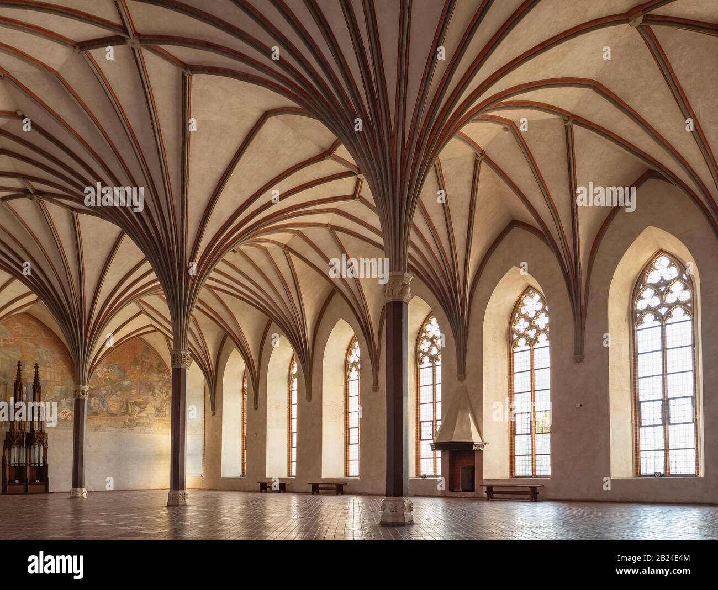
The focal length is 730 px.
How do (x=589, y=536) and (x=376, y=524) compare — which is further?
(x=376, y=524)

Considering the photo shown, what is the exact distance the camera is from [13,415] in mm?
39469

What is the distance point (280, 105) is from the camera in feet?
66.1

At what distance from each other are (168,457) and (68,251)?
2088 cm

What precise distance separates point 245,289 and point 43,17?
1949cm

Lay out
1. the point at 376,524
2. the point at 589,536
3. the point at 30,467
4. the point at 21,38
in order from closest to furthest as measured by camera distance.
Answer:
the point at 589,536 < the point at 376,524 < the point at 21,38 < the point at 30,467

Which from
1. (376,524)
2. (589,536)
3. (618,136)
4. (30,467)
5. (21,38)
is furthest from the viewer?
(30,467)

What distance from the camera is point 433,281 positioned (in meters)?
28.2

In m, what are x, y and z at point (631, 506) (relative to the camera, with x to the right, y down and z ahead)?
(7.51, 5.83, 20.25)

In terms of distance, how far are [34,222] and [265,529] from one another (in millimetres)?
18700

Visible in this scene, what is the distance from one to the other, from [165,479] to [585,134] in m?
34.1

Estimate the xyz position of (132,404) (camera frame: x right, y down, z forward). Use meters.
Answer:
(-13.73, 6.64, 44.59)

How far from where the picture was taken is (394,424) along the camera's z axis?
15180mm

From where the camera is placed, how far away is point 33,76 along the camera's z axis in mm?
19078

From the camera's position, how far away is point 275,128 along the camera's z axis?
21.8m

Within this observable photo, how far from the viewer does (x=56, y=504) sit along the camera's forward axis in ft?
84.6

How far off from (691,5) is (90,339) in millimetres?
25385

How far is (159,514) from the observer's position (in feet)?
62.2

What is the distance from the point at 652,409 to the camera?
76.7ft

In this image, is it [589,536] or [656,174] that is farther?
[656,174]

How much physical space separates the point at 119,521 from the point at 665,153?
17320 mm

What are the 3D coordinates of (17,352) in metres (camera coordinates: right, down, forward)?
(-18.70, 3.14, 40.22)

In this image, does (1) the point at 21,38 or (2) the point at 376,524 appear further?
(1) the point at 21,38
